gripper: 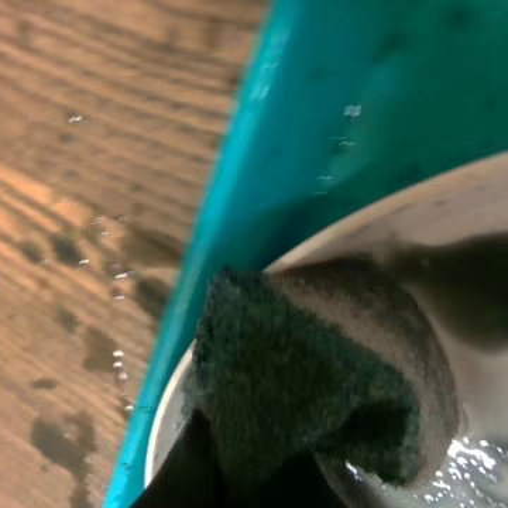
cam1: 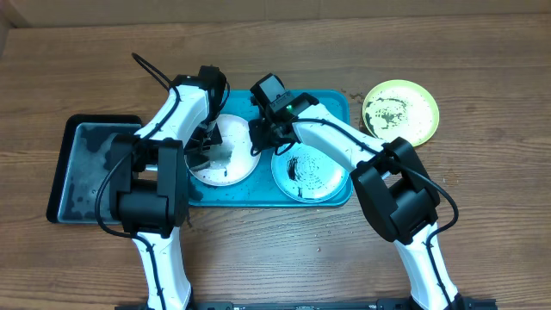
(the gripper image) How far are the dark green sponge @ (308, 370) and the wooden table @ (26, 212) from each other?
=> 8.7 centimetres
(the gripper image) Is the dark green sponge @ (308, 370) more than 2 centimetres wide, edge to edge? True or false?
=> True
